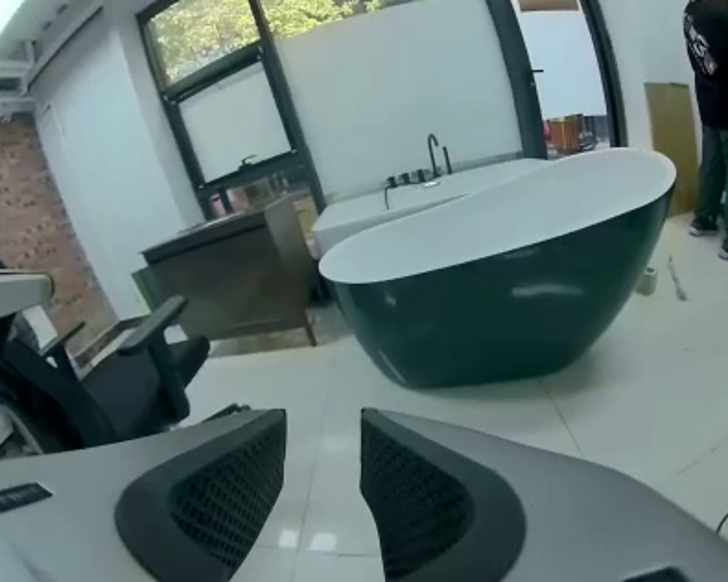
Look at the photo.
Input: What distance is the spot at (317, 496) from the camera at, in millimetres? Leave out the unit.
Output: 809
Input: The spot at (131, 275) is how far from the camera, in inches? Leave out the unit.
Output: 82.1
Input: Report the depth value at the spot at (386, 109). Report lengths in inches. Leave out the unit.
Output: 79.6
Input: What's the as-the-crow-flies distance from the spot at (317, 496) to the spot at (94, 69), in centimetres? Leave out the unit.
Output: 347.6
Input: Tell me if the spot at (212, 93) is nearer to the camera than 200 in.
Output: Yes.
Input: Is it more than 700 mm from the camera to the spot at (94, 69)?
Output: Yes.
